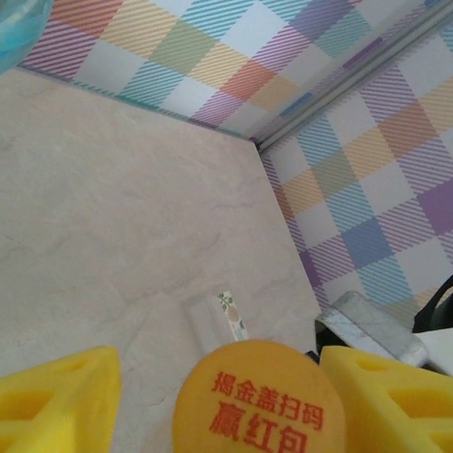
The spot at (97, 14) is 4.4 inches above the table.
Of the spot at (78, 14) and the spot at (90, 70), the spot at (78, 14) is higher.
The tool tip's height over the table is 13.1 inches.
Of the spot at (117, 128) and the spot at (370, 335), the spot at (370, 335) is higher.
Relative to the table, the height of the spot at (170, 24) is 5.9 inches.
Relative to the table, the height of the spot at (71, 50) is 1.6 inches.
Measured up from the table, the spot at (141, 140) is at 0.0 inches.
